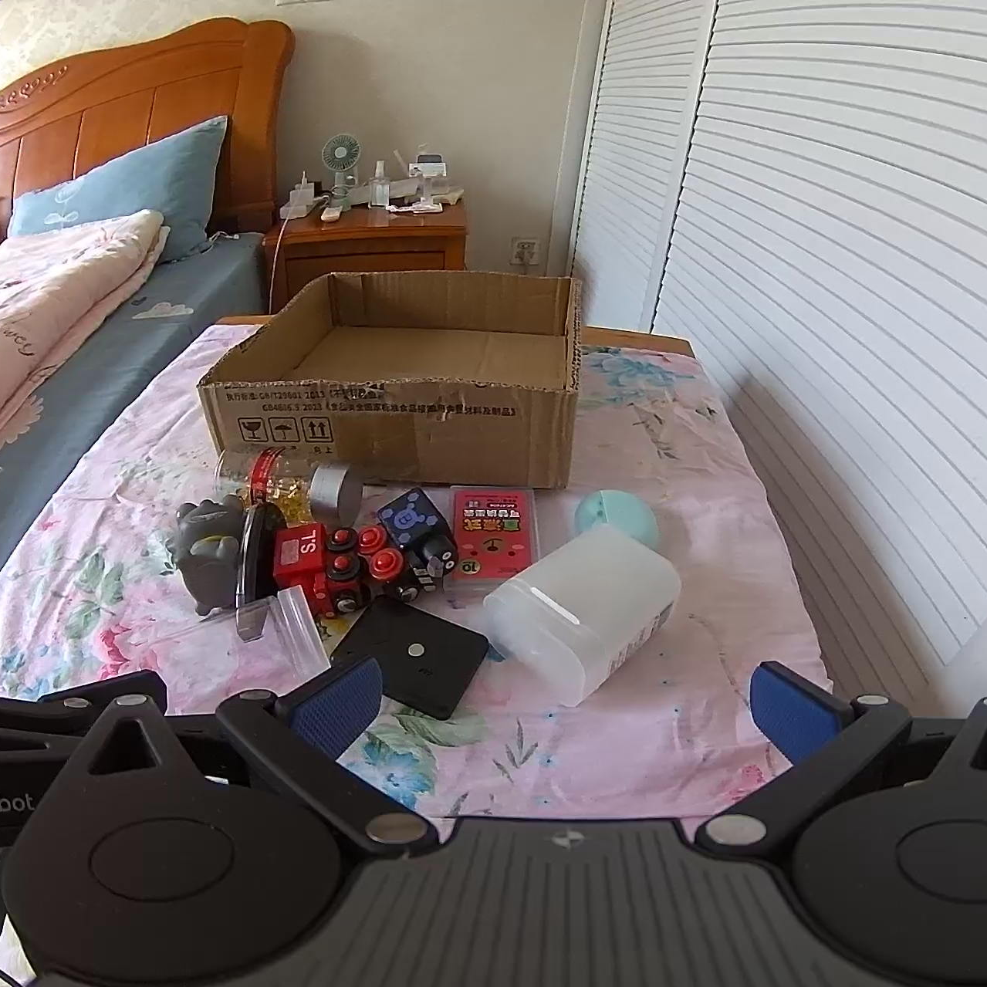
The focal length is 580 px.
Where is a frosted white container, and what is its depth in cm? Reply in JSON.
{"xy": [580, 611], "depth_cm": 26.1}
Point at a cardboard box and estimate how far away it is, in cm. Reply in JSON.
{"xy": [345, 388], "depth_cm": 32.2}
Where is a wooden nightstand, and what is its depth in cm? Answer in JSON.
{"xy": [366, 238], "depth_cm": 110.7}
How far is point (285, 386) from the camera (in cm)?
31.6
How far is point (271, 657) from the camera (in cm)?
26.6
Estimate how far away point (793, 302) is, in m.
0.558
